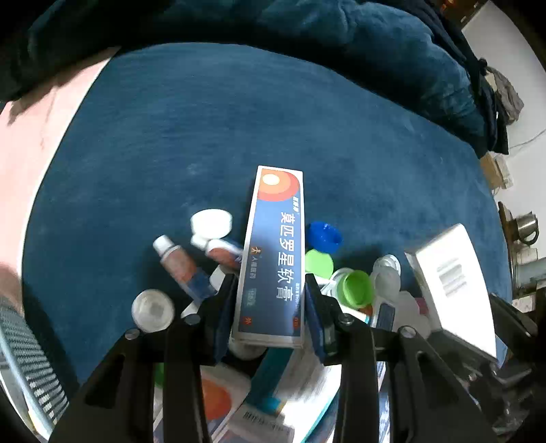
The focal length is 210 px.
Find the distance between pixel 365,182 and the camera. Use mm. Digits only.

216

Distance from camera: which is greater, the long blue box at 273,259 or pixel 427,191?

pixel 427,191

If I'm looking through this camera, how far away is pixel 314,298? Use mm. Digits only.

98

